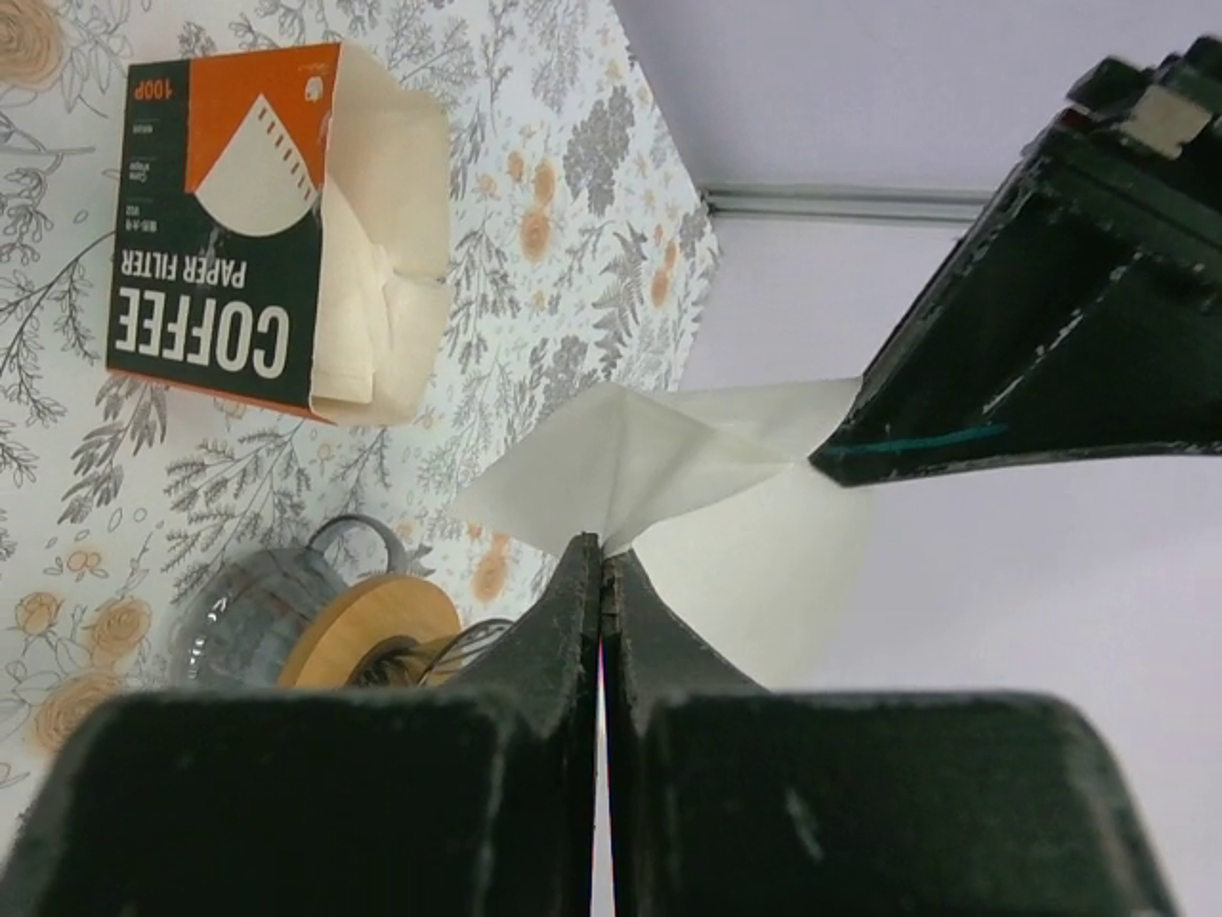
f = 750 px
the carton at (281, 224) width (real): 5.6 inches
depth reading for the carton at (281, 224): 11.0 inches
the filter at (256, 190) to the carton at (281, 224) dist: 0.8 inches
